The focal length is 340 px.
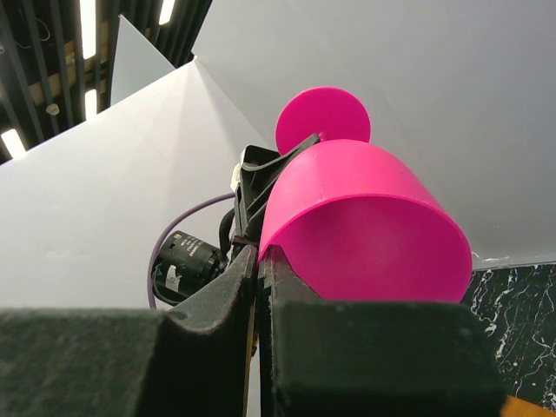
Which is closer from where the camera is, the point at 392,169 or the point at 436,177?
the point at 392,169

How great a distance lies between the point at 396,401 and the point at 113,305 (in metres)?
0.90

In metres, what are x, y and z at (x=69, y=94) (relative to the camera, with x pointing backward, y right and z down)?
(-2.930, -1.808, -1.018)

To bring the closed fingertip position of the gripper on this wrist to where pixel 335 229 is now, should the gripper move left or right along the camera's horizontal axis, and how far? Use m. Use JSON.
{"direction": "right", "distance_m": 0.040}

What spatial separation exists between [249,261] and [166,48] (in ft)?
12.63

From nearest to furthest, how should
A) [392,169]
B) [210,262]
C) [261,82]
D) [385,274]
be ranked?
[392,169] → [385,274] → [210,262] → [261,82]

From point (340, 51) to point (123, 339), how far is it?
84.3cm

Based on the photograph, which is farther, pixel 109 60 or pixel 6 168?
pixel 109 60

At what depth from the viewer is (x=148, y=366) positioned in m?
0.03

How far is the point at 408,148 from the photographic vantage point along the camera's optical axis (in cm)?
81.5

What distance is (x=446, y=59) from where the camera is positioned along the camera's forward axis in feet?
2.10

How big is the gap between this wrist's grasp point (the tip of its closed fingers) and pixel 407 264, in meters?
0.07

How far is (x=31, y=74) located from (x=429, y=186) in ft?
9.43

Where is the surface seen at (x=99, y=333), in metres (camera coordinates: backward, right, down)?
(-0.031, -0.017, 0.011)

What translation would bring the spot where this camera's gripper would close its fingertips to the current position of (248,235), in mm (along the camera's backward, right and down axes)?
(-91, -13, 0)

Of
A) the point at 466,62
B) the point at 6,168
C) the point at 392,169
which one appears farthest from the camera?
the point at 6,168

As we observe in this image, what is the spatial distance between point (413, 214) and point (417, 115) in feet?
2.18

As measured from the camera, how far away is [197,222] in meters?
0.95

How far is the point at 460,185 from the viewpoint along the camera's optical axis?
0.78m

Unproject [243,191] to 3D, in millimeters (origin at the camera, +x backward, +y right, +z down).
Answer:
(-283, -29, -17)

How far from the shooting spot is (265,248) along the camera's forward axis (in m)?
0.13

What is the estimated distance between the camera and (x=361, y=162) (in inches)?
5.78

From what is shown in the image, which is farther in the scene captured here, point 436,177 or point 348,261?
point 436,177

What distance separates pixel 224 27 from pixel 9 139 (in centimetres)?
281.6

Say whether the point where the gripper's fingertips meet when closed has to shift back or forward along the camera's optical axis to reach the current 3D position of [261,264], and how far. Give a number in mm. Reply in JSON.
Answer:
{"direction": "back", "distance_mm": 25}

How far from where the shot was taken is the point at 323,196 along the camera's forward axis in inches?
5.00

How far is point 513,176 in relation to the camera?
68.8 centimetres
